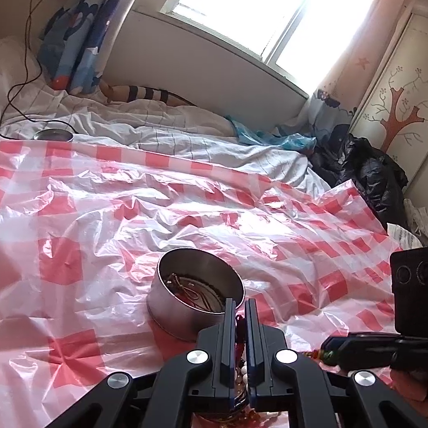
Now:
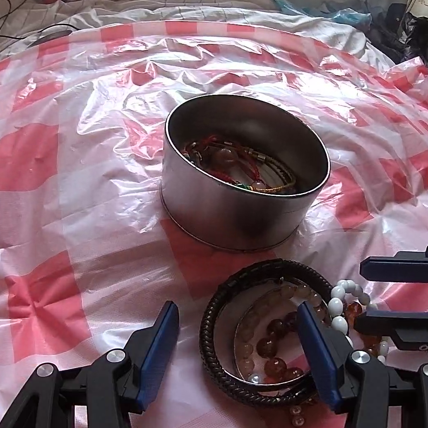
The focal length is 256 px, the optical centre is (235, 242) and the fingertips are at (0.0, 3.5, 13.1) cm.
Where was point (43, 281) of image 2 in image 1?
[74, 344]
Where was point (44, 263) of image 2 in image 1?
[76, 334]
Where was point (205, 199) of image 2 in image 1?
[174, 312]
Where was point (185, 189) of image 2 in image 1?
[165, 306]
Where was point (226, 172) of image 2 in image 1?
[185, 297]
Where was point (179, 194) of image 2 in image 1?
[160, 307]
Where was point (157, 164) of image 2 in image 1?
[143, 286]
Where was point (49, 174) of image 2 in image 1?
[77, 278]
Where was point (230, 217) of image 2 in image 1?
[188, 323]
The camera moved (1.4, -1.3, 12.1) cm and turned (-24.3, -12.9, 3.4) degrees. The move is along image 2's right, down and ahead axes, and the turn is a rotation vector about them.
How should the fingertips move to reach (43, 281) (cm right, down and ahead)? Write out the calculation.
Match in image 1: (74, 344)
Lens distortion: large, but it mostly cancels out here
Without the rotation = (74, 344) rotated by (24.3, 12.9, -3.4) degrees = (156, 232)
Disparity in x = 156 − 43 = 113 px
Pixels from centre = 156 − 235 = -79 px
Depth = (focal length × move right − pixels from centre × move ahead) ÷ disparity = (256 × 1.4 − (-79) × 12.1) ÷ 113 = (358.4 − (-955.9)) ÷ 113 = 1314.3 ÷ 113 = 11.6 cm
Right of the camera ≈ -11.2 cm
Down from the camera ≈ 2.3 cm
Offset = (right, down, depth) − fingertips = (-11.2, 2.3, 11.6) − (0.0, 3.5, 13.1) = (-11.2, -1.2, -1.5) cm
If I closed now, would that point be between the fingertips? no
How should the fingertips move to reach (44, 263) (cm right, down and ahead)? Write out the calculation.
Match in image 1: (76, 334)
Lens distortion: large, but it mostly cancels out here
Without the rotation = (76, 334) rotated by (24.3, 12.9, -3.4) degrees = (156, 224)
Disparity in x = 156 − 44 = 112 px
Pixels from centre = 156 − 235 = -79 px
Depth = (focal length × move right − pixels from centre × move ahead) ÷ disparity = (256 × 1.4 − (-79) × 12.1) ÷ 112 = (358.4 − (-955.9)) ÷ 112 = 1314.3 ÷ 112 = 11.7 cm
Right of the camera ≈ -11.0 cm
Down from the camera ≈ 1.2 cm
Offset = (right, down, depth) − fingertips = (-11.0, 1.2, 11.7) − (0.0, 3.5, 13.1) = (-11.0, -2.3, -1.4) cm
If I closed now, would that point be between the fingertips? no
